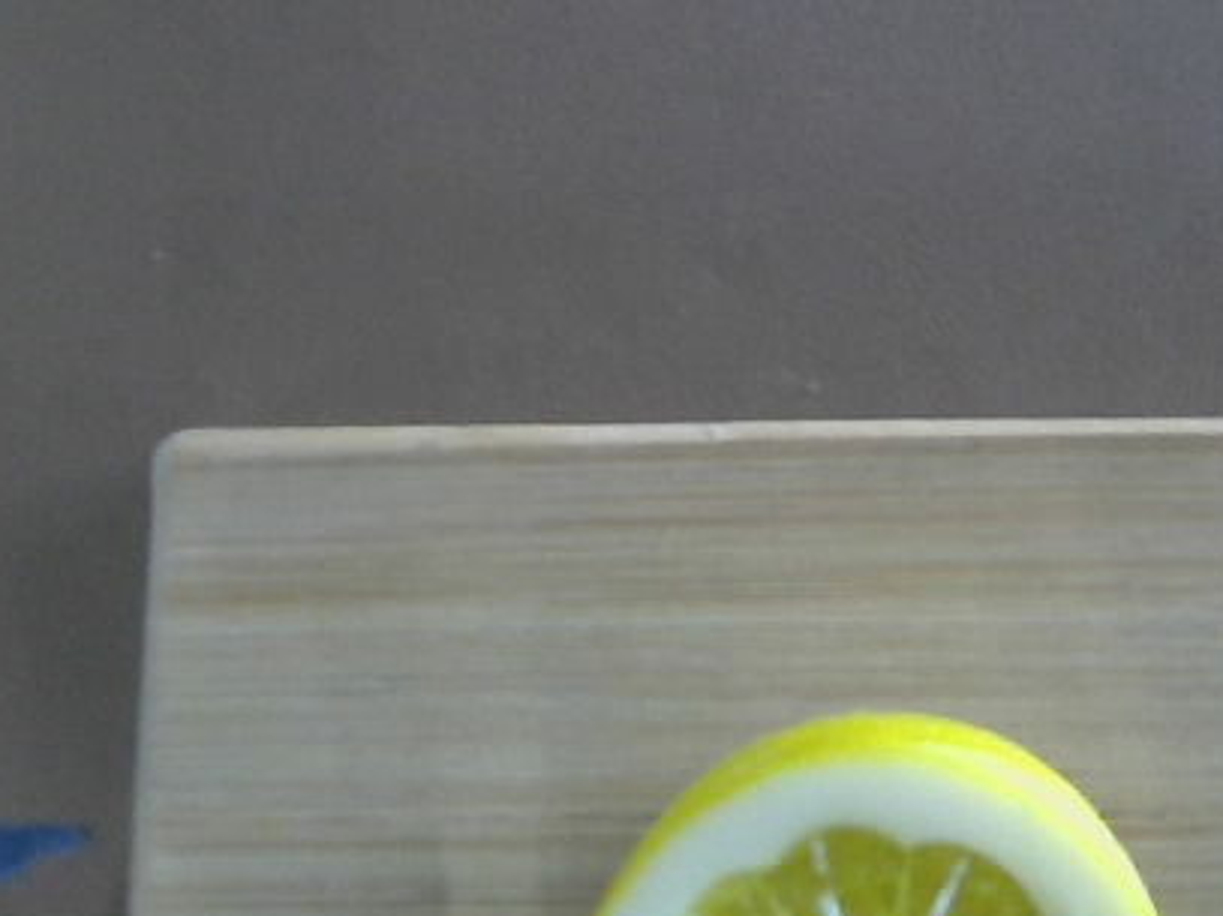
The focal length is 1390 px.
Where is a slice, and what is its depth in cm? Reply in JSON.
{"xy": [863, 848], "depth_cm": 12.5}
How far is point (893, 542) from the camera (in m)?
0.158
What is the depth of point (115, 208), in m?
0.182
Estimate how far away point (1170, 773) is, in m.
0.154
